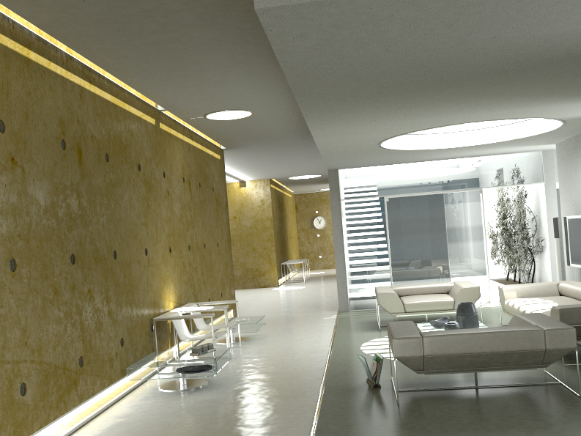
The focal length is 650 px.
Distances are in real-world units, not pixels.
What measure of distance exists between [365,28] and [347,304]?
8849 millimetres

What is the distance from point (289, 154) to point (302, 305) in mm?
3327

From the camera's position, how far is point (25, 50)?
201 inches

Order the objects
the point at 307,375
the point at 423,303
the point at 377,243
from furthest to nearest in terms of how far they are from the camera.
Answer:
the point at 377,243 > the point at 423,303 > the point at 307,375

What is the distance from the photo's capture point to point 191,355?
22.7ft

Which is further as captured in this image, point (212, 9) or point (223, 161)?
point (223, 161)

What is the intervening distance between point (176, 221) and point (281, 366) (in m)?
2.69

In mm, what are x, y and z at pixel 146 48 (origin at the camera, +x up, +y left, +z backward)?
(1536, 1312, -5923)

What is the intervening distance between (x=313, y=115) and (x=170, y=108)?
106 inches

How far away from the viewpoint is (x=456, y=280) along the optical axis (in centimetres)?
1211

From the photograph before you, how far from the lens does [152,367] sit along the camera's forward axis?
21.1 ft

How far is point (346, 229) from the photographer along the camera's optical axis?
12.4 m

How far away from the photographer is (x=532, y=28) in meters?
4.27

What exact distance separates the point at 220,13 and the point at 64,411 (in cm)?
344

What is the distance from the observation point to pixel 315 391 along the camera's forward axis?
616cm

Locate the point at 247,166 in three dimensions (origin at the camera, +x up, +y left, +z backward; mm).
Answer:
(1262, 1069, -16056)

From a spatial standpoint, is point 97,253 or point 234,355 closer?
point 97,253

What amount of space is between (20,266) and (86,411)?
1686 millimetres

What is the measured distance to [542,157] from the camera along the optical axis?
39.5 ft

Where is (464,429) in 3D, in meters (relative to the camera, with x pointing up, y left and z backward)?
(-1.53, -1.26, -4.70)

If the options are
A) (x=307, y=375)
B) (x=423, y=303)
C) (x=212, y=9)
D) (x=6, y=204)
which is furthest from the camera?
(x=423, y=303)

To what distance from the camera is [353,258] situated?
40.5ft

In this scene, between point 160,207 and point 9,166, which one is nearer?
point 9,166
